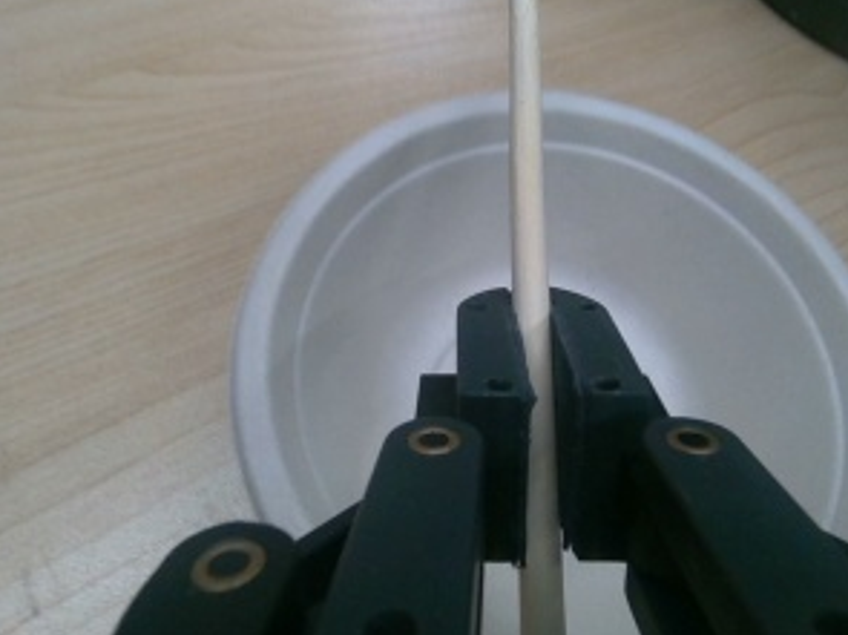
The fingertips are 2.0 in off the tabletop.
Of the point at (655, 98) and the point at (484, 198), the point at (655, 98) is lower.
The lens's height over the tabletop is 6.0 in.
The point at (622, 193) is 1.2 in above the tabletop.
